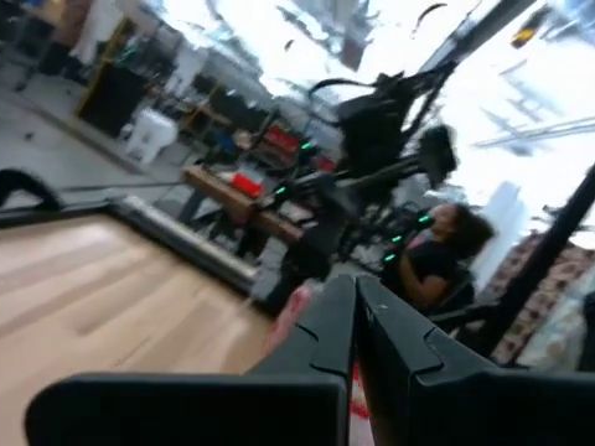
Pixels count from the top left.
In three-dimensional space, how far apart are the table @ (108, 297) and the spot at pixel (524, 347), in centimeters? 327.6 centimeters
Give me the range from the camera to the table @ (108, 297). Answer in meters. 0.510 meters
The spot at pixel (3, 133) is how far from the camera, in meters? 3.559 meters
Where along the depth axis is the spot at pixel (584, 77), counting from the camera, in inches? 128.1 inches
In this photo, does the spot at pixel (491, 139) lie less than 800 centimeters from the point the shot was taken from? yes
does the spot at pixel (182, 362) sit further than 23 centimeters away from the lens yes
